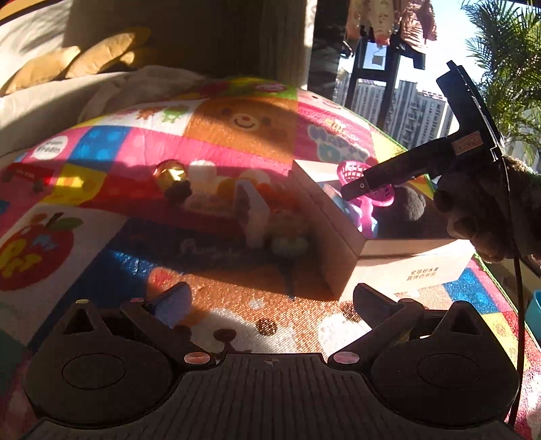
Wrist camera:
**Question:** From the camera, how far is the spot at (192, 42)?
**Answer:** 33.8 inches.

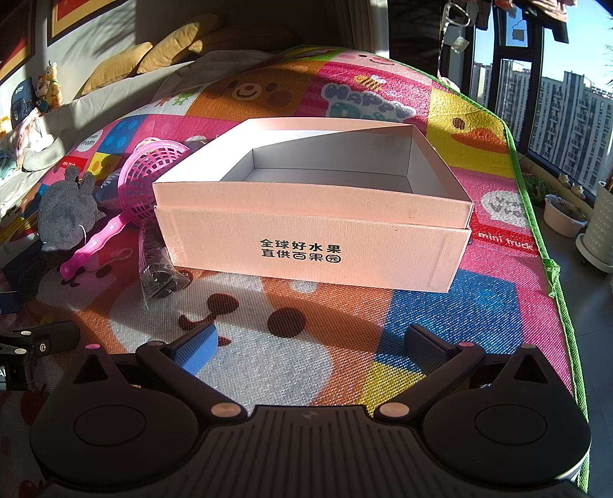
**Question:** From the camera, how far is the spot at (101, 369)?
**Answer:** 2.4 inches.

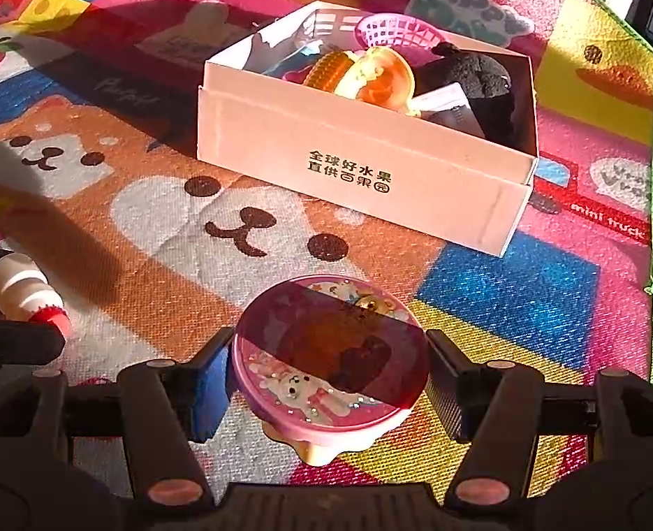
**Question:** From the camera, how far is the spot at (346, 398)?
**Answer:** 4.7 inches.

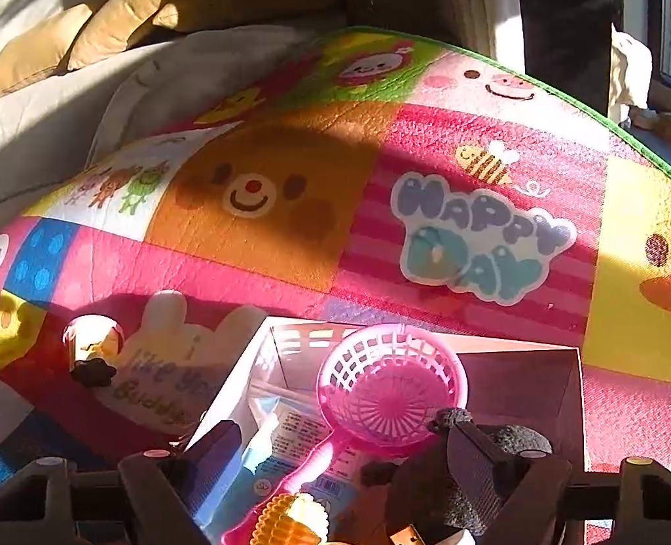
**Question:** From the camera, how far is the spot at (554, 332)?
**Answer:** 13.0 inches.

